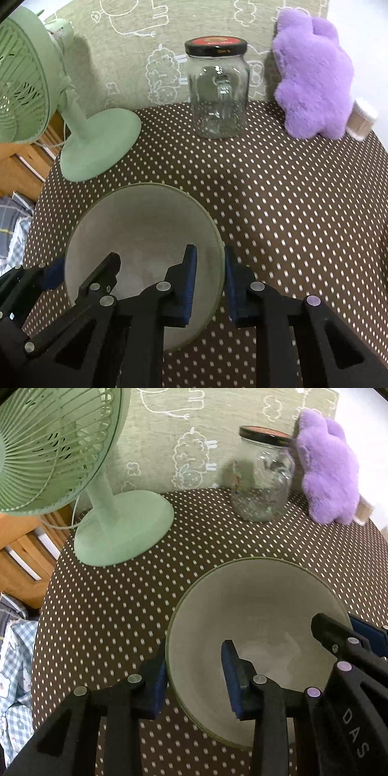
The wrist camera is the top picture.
(1) Depth estimate for the wide grey-green bowl at 145,227, please. I need it in cm. Just the number.
Solution: 14.8
(2) What depth would a depth sensor at the camera report for the brown dotted tablecloth at 284,194, in cm? Just the number.
Solution: 20.0
(3) Is the surface at 85,236 further back in the scene than the purple plush toy at 314,80? Write 1 for yes and 0 for no.
Solution: 0
(4) Give me the depth of the surface at 333,244. I need it in cm. Just the number.
Solution: 15.9
